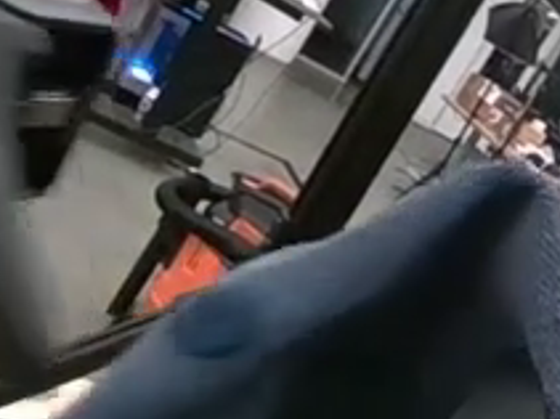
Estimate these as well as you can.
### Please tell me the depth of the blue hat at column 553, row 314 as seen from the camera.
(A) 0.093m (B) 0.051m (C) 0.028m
A

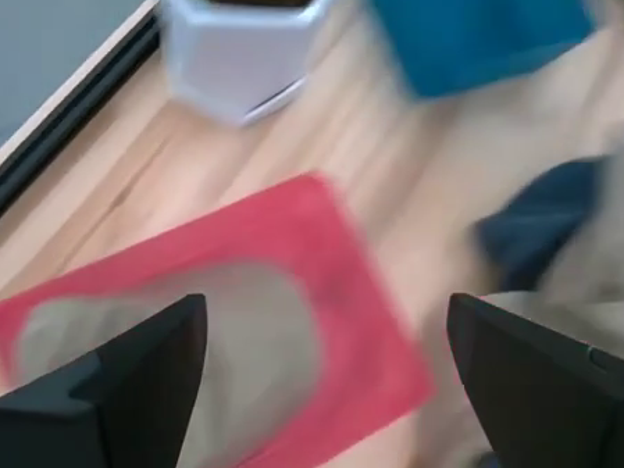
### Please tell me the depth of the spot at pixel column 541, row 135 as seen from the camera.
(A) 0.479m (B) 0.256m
A

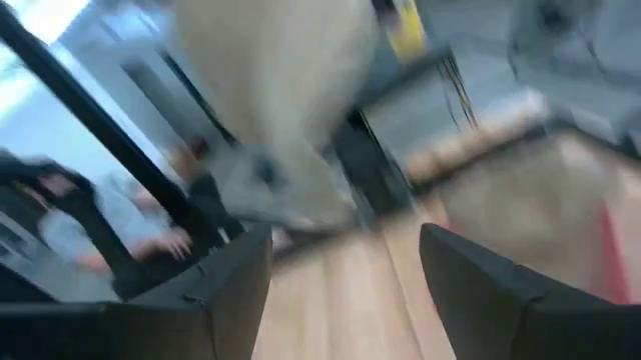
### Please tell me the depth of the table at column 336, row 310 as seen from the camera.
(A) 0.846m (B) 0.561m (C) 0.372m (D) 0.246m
B

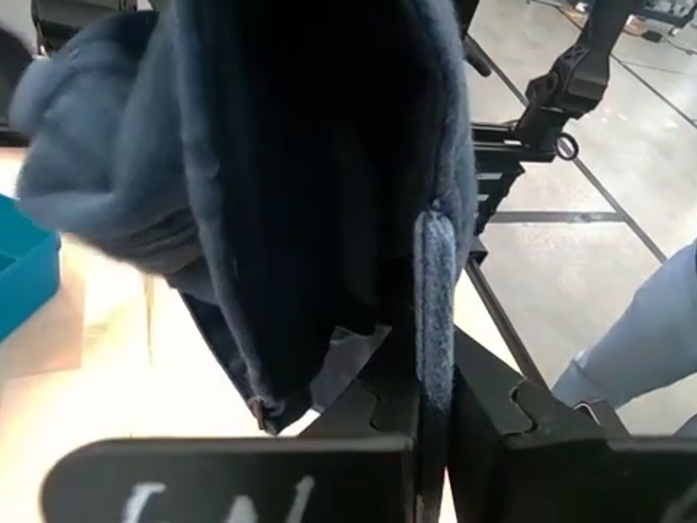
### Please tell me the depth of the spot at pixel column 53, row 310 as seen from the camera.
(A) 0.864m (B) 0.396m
B

